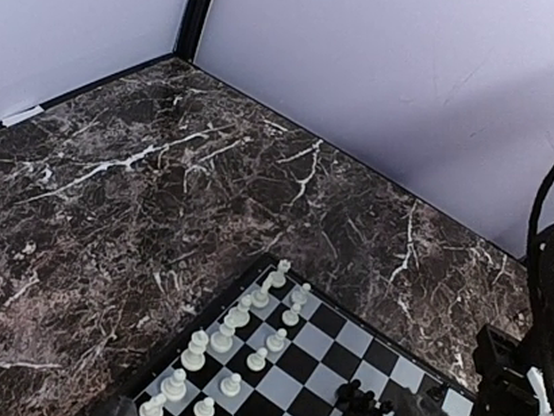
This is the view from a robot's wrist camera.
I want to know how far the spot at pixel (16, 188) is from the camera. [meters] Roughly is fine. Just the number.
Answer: 0.44
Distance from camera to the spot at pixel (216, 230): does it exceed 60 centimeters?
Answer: Nope
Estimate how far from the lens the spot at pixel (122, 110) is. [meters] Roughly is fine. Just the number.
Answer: 0.60
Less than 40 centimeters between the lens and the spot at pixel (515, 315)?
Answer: Nope
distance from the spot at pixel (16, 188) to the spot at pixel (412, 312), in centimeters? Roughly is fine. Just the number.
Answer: 46
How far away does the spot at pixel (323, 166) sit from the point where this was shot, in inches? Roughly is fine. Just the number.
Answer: 26
